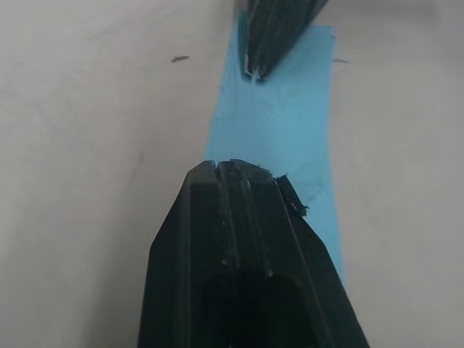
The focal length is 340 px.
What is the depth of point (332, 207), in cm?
10.1
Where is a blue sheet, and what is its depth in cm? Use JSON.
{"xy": [269, 123], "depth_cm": 11.2}
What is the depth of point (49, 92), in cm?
13.4
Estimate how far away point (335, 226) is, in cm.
9.8
